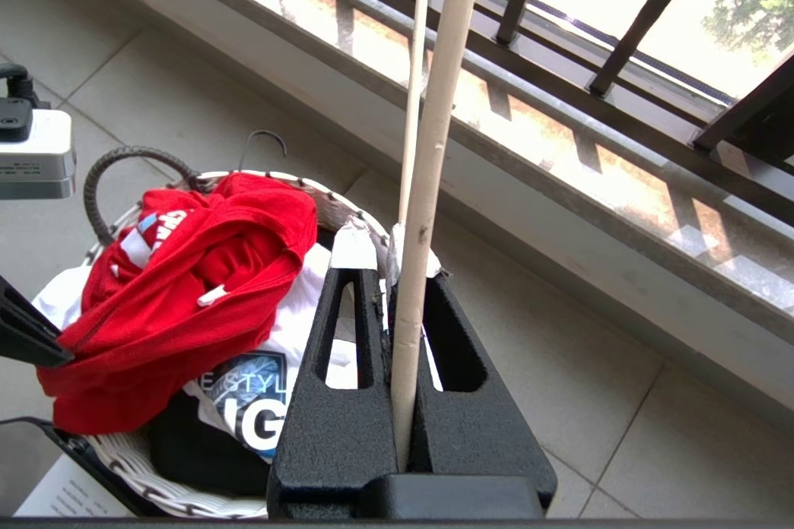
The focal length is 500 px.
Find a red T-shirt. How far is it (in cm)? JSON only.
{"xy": [185, 301], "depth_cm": 43.3}
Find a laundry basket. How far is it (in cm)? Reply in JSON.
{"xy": [169, 491], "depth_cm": 45.5}
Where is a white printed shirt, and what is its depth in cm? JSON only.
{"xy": [253, 407], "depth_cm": 45.4}
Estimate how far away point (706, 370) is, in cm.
73.2
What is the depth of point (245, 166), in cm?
94.2
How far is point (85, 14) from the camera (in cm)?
109.1
